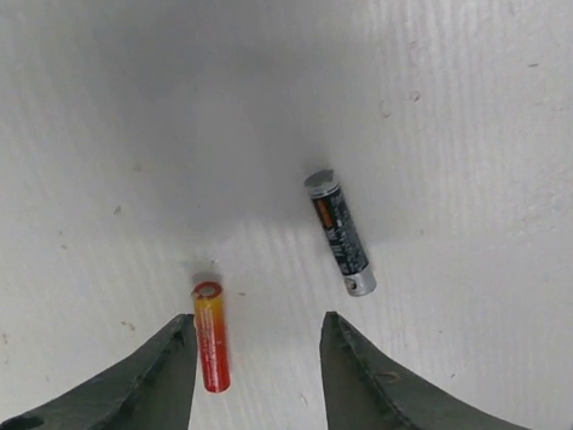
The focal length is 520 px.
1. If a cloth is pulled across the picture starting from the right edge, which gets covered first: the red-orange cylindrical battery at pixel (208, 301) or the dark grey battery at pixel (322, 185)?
the dark grey battery
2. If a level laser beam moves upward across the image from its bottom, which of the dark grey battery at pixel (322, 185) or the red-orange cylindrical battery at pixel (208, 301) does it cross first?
the red-orange cylindrical battery
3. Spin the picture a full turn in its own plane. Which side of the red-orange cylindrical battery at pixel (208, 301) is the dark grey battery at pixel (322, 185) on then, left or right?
right
